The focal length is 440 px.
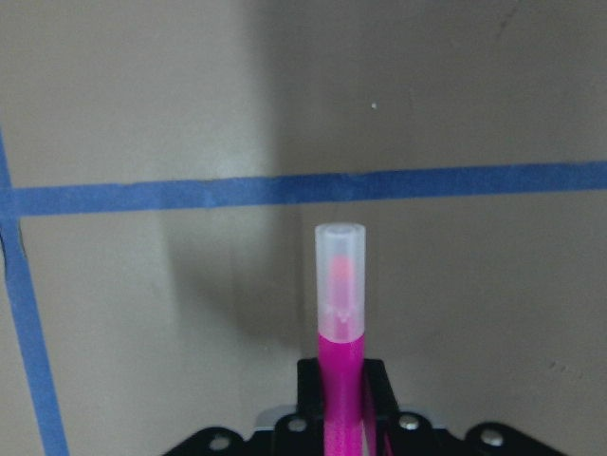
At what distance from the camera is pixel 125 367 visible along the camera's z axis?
0.550 ft

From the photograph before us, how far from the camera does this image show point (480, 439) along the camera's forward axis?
104 mm

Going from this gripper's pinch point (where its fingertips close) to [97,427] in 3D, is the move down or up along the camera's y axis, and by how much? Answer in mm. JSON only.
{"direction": "down", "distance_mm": 21}

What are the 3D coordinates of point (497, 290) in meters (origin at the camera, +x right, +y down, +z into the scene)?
(0.071, 0.022, 0.163)

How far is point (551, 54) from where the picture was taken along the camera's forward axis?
143mm

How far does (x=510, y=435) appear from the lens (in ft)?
0.353

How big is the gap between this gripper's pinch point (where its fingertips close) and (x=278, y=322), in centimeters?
3.3

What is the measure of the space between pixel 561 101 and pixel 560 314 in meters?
0.078

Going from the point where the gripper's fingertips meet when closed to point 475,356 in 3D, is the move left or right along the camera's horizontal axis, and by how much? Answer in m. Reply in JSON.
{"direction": "right", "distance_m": 0.053}

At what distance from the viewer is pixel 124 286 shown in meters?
0.160

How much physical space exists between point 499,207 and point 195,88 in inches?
4.38

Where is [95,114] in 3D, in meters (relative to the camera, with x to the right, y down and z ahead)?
(-0.069, -0.038, 0.144)

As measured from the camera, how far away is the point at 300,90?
144 mm

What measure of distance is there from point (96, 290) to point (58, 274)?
0.014 m

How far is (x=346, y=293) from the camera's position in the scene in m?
0.140

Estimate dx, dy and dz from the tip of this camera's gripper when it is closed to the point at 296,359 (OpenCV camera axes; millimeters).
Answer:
(-16, -8, 8)

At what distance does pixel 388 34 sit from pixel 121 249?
0.380 ft

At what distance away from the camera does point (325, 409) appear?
0.131 m

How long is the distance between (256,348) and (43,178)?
0.096 meters

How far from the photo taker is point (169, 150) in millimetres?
148

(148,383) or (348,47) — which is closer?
(348,47)

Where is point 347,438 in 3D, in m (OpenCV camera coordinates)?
(0.010, 0.051, 0.108)

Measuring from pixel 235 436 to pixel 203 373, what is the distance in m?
0.068

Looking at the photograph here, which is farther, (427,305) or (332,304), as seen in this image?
(427,305)

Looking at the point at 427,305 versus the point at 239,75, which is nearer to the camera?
the point at 239,75
